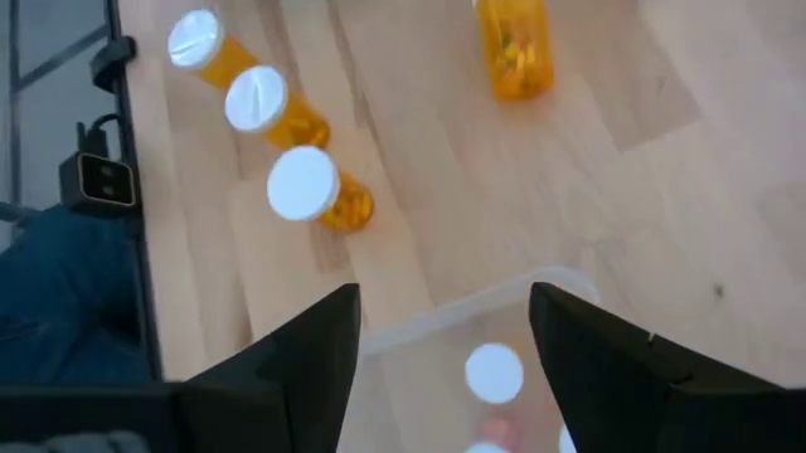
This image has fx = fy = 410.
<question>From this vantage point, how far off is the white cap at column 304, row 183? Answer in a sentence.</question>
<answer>The depth of the white cap at column 304, row 183 is 9.2 inches.</answer>
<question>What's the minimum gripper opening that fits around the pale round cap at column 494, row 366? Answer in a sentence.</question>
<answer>The real width of the pale round cap at column 494, row 366 is roughly 1.0 inches.</answer>
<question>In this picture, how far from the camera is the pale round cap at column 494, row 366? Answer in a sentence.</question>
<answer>The camera sees the pale round cap at column 494, row 366 at a depth of 7.3 inches.</answer>
